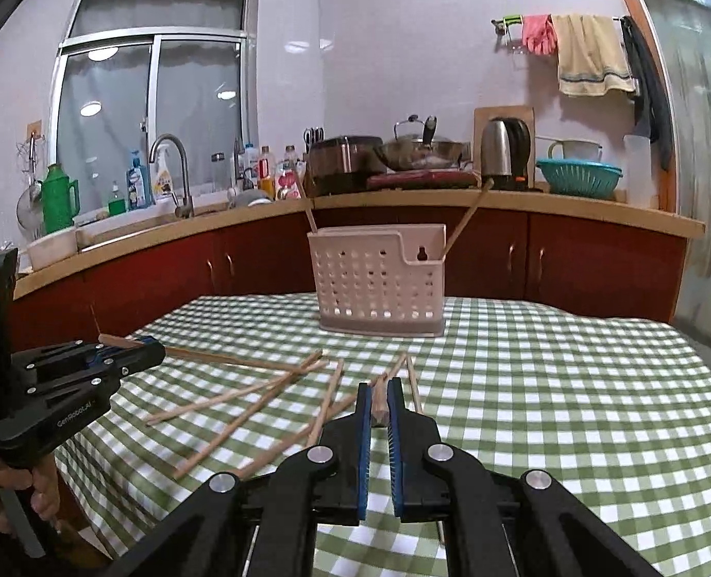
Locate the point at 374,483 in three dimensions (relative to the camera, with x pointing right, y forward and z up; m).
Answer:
(0.012, 0.200, -0.143)

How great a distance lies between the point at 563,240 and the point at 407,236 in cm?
38.1

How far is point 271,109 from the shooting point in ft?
4.794

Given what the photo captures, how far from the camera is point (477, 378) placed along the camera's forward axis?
31.4 cm

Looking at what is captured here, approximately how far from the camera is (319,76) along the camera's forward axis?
1.610 metres

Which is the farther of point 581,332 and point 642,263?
point 642,263

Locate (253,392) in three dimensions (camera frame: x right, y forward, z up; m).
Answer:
(-0.116, 0.329, -0.115)

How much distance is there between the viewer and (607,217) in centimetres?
46.1

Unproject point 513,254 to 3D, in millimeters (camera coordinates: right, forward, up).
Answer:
(355, 650, 82)

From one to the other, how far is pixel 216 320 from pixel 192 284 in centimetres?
31.7

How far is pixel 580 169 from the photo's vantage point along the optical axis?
67.6 cm

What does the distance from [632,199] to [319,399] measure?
97.1 centimetres

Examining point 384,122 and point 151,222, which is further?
point 384,122

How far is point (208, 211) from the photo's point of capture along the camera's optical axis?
127.8 cm

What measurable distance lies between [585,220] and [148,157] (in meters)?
1.666

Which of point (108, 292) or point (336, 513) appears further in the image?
point (108, 292)

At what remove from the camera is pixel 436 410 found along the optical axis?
274 mm

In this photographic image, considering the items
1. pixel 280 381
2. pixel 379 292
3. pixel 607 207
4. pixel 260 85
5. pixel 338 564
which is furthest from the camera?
pixel 260 85

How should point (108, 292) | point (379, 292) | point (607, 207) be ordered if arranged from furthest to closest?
point (108, 292) > point (607, 207) > point (379, 292)

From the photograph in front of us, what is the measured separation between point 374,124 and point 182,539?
66.20 inches

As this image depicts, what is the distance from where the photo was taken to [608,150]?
0.772 m

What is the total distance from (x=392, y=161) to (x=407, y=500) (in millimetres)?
1090

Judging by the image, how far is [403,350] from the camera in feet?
1.289
